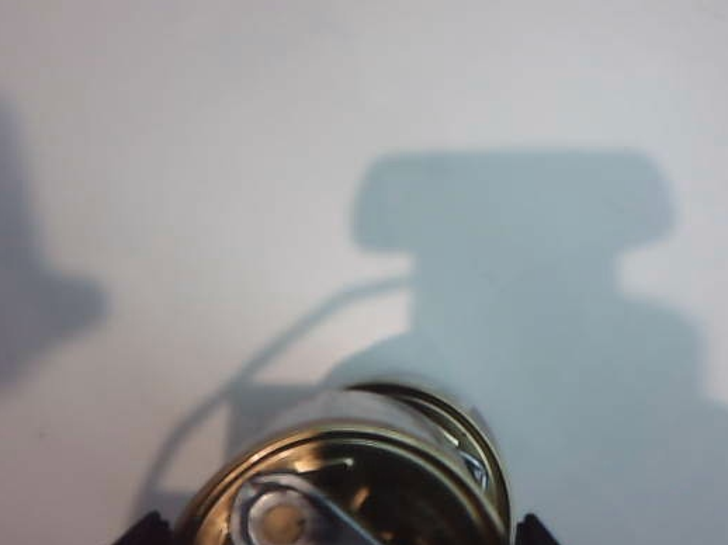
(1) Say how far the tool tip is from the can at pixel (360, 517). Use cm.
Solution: 0.4 cm
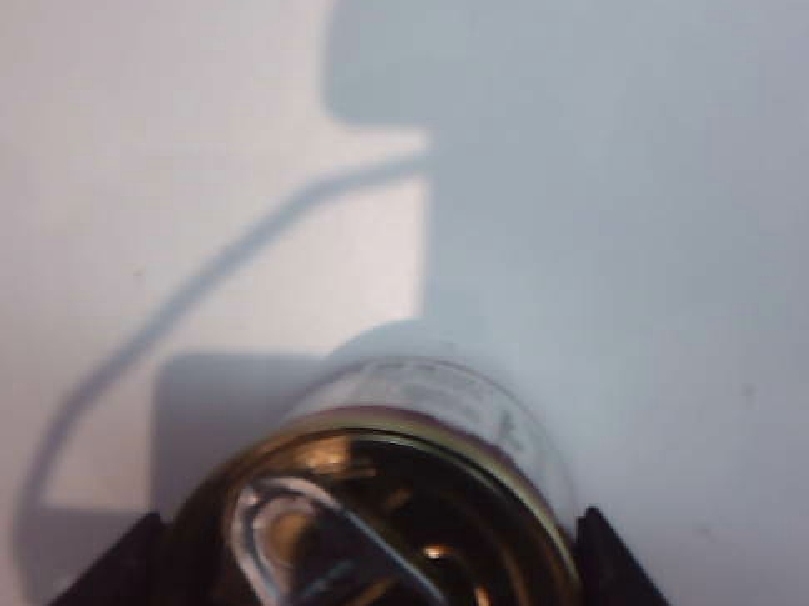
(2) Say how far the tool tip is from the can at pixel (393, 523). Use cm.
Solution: 0.6 cm
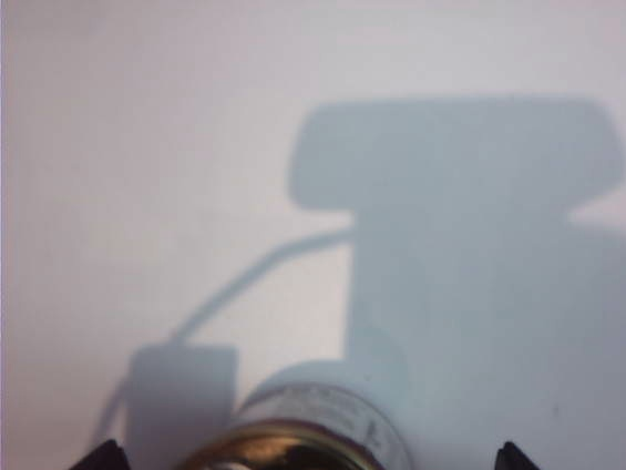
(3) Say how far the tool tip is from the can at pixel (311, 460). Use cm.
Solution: 0.2 cm
